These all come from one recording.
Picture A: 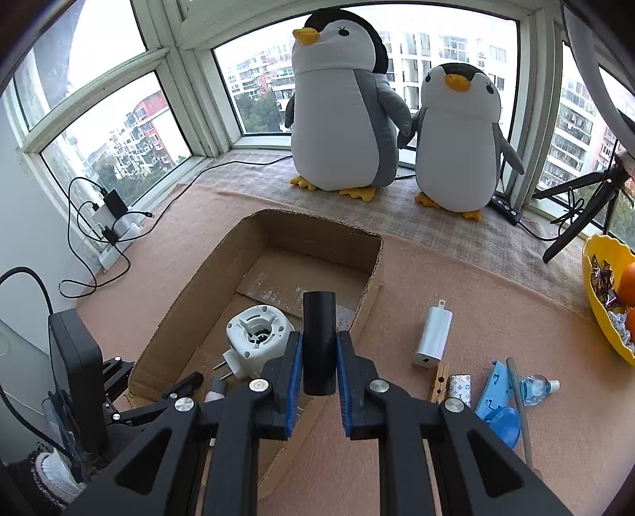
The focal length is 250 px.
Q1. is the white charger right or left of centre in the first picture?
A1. right

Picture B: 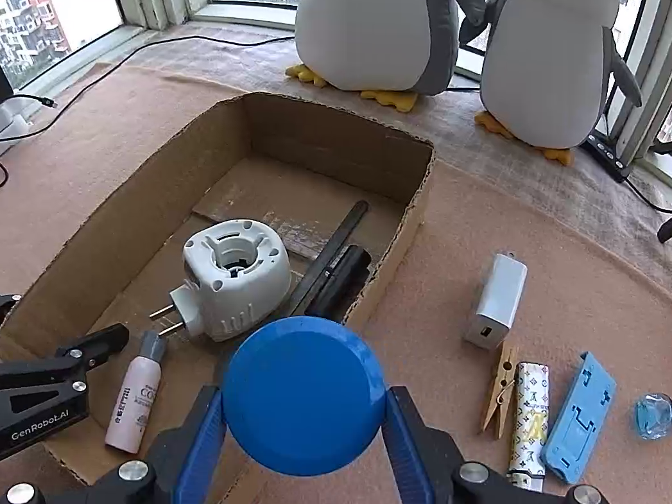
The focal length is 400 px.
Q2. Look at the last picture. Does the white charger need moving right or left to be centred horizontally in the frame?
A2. left

